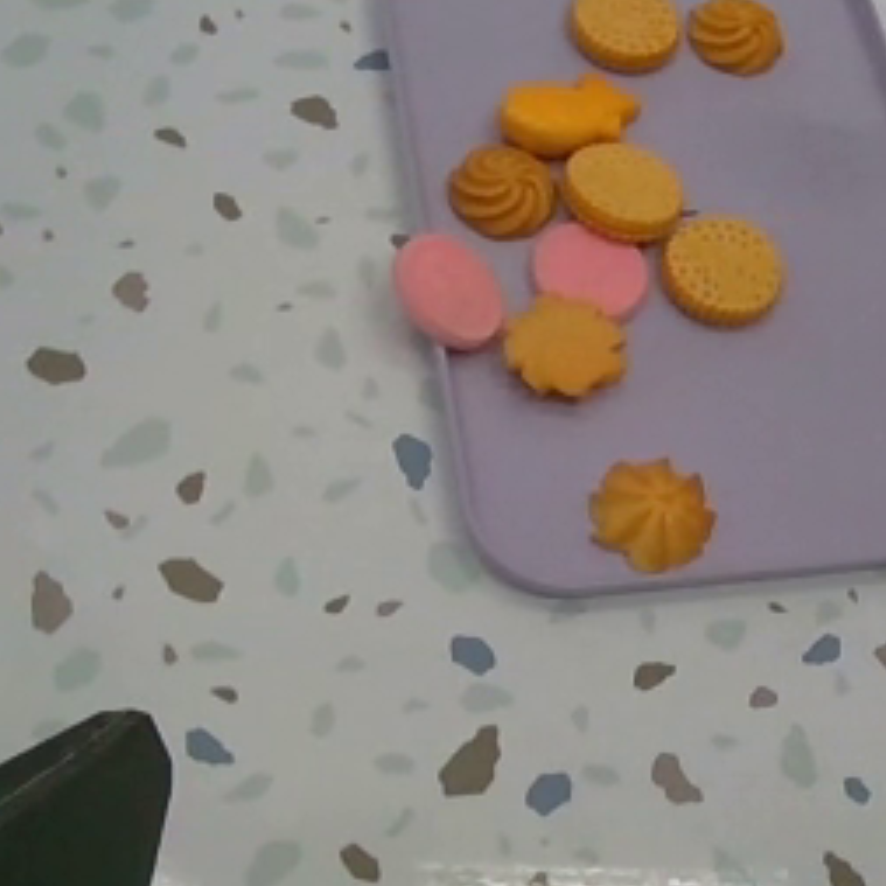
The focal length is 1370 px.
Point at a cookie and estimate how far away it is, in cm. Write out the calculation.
Location: (625, 26)
Opposite edges: (572, 24), (677, 24)
Apparent size = 677 - 572 = 105 px
Physical size ≈ 4.5 cm
Depth = focal length × physical size / apparent size = 1370 × 4.5 / 105 = 58.7 cm
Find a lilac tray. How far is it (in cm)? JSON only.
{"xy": [859, 432], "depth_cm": 51.3}
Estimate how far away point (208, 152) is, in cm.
51.0
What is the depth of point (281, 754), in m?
0.413
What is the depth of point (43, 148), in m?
0.495
